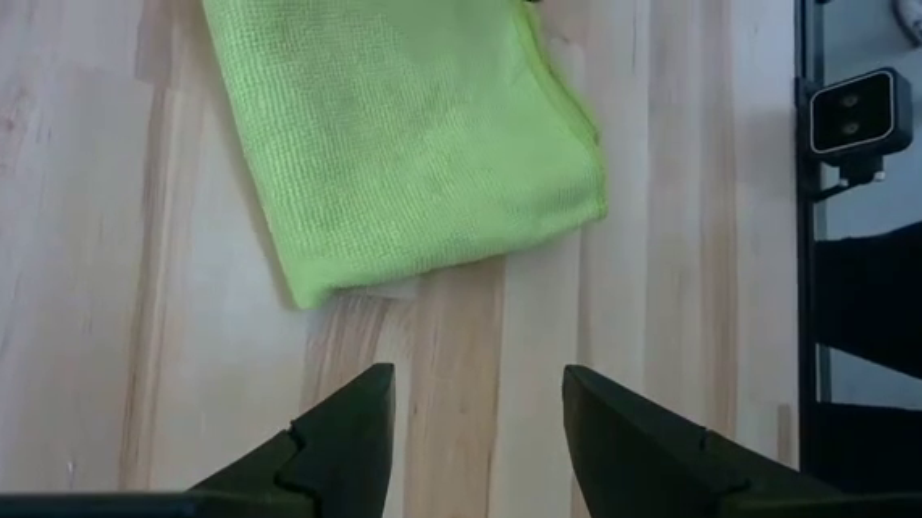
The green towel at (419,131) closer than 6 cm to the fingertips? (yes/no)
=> No.
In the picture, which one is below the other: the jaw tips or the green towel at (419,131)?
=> The jaw tips.
